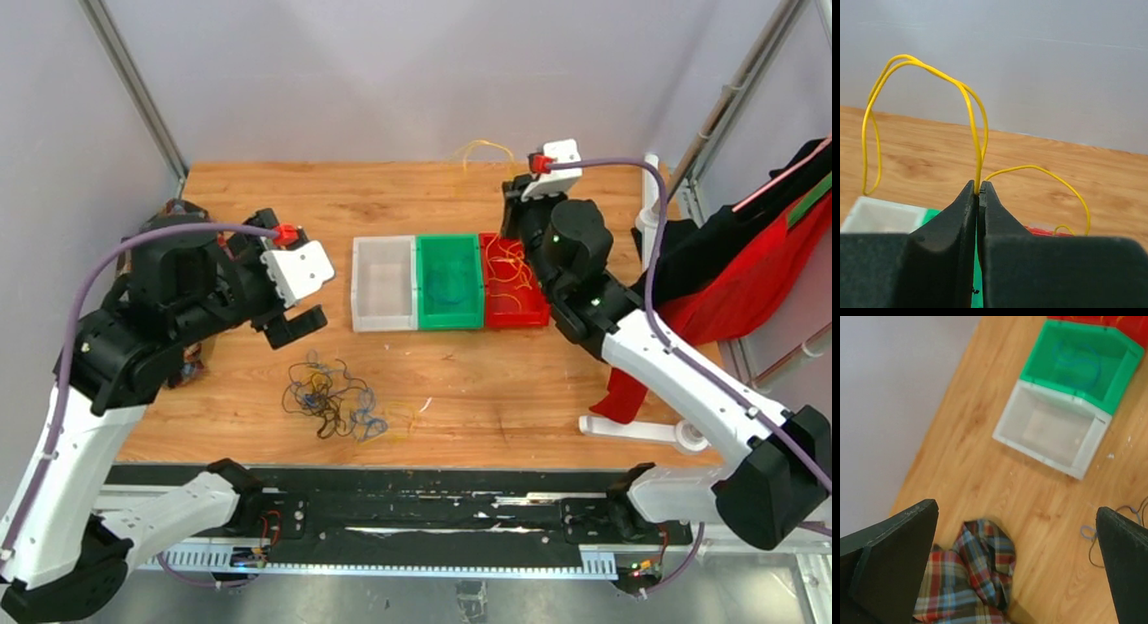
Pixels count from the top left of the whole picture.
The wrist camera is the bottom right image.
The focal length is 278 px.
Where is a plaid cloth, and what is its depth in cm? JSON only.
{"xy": [978, 572], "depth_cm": 52.3}
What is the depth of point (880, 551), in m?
0.089
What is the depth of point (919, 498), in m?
0.728
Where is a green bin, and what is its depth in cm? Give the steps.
Pixel: (1125, 374)
Opposite edges: (1037, 341), (1131, 378)
Size in pixels = √((1131 - 1037)² + (378 - 341)²) = 101 px
True size ≈ 18.3 cm
Distance from the camera = focal length × true size / size in pixels = 278 × 18.3 / 101 = 50.4 cm
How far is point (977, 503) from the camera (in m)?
0.626
